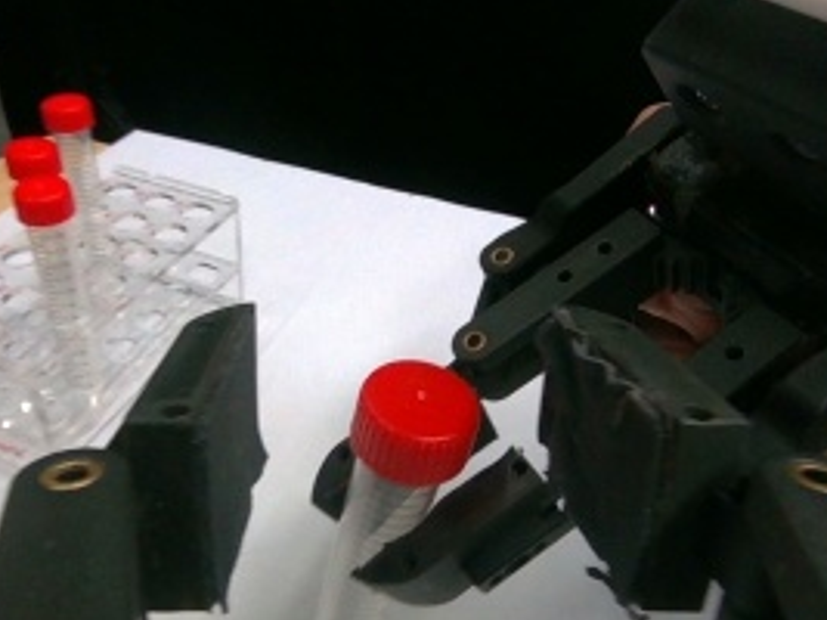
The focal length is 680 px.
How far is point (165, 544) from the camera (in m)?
0.08
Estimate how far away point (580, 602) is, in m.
0.27
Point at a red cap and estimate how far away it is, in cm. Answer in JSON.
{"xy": [419, 410], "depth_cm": 11.5}
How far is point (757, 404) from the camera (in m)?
0.13
